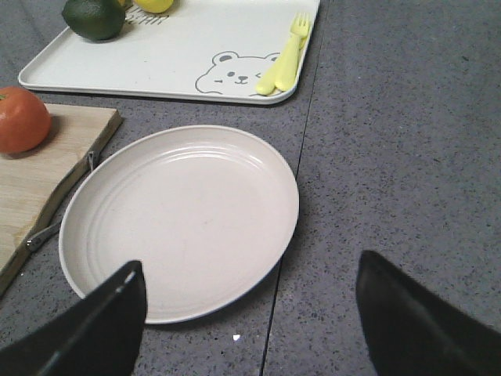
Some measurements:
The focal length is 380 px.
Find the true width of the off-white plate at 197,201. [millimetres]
193 millimetres
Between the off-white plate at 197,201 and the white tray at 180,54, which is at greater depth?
the white tray
